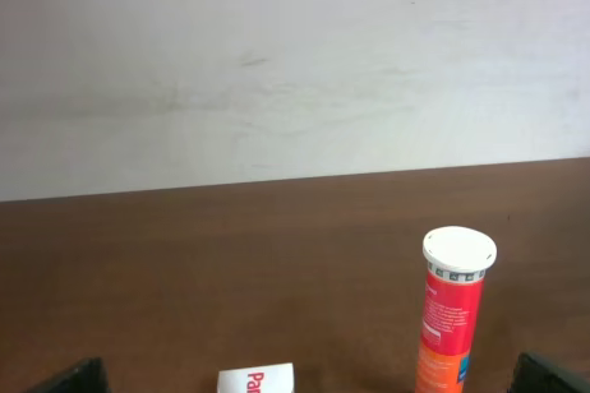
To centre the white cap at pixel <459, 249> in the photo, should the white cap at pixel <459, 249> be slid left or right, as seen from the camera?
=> left
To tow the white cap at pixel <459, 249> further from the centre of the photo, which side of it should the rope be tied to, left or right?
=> right
